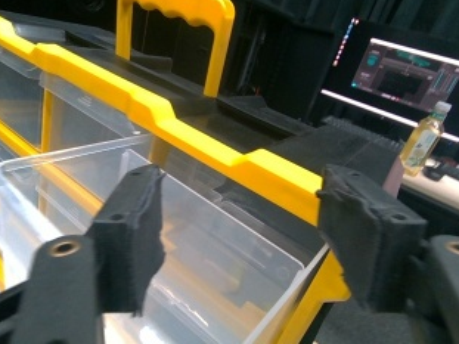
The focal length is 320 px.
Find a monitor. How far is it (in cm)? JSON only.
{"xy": [399, 68], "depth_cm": 134.4}
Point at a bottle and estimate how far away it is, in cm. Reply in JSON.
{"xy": [424, 139], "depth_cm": 99.6}
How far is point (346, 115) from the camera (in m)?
1.548
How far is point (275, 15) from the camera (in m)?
1.619
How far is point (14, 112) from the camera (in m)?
0.305
